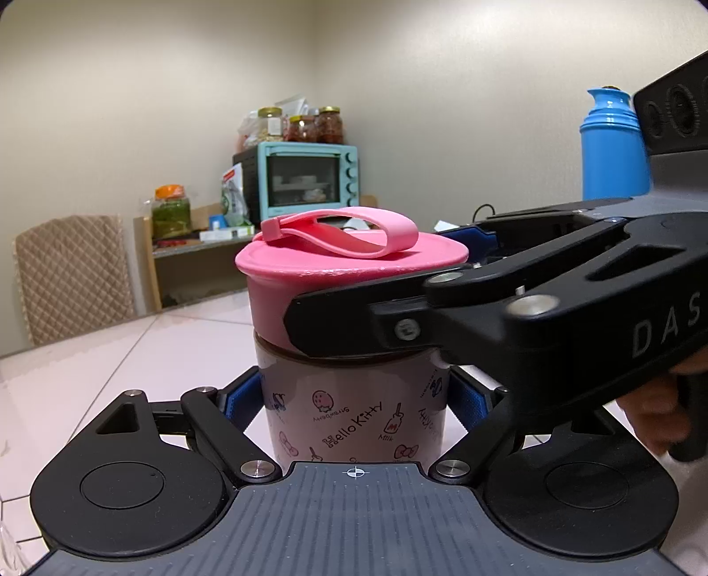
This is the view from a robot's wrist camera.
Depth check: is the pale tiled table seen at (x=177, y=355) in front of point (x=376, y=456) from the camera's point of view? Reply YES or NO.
NO
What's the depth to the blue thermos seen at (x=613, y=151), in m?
About 0.321 m
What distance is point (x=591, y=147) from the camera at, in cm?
About 35.0 cm
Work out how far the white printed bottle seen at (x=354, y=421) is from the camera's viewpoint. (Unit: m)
About 0.096 m
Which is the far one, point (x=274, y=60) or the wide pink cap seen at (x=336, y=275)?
Point (x=274, y=60)
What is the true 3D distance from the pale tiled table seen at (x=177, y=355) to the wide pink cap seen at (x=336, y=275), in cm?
About 32.3 cm
